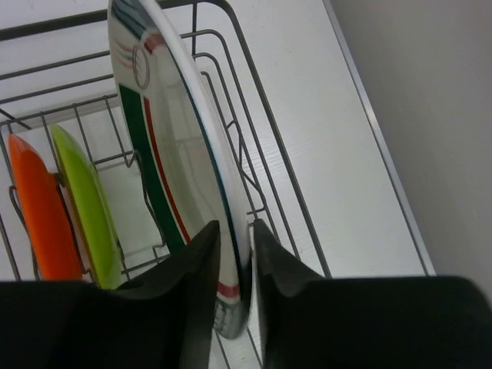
To get to the dish rack at (221,78), what vertical direction in the photo does the orange plate at (44,215) need to move in?
1. up
2. down
1. up
To line up with the gripper, should the orange plate at (44,215) travel right or left across the picture?
1. left
2. right
2. right
The orange plate at (44,215) is where the dish rack at (221,78) needs to go. Does it have to move closer to the camera or farther from the camera?
1. farther
2. closer
2. closer
